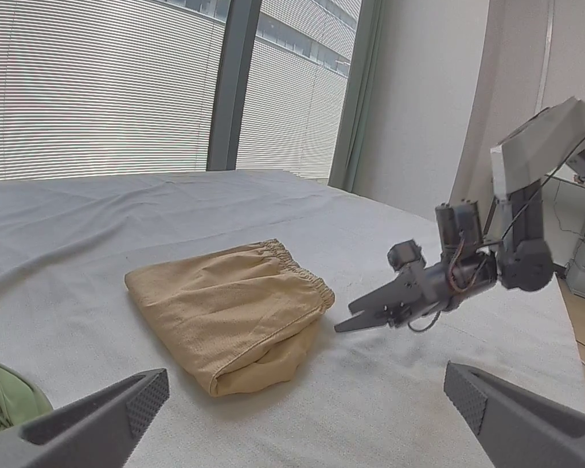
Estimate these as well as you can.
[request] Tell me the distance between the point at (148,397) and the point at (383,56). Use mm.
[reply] 2351 mm.
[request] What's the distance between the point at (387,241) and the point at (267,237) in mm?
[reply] 349 mm.
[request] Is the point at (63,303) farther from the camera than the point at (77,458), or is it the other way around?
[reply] The point at (63,303).
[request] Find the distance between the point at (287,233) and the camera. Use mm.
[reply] 753 mm.
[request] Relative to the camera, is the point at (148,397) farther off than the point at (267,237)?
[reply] No.
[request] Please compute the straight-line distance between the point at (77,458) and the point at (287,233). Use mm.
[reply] 707 mm.
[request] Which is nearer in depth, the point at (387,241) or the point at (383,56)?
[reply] The point at (387,241).
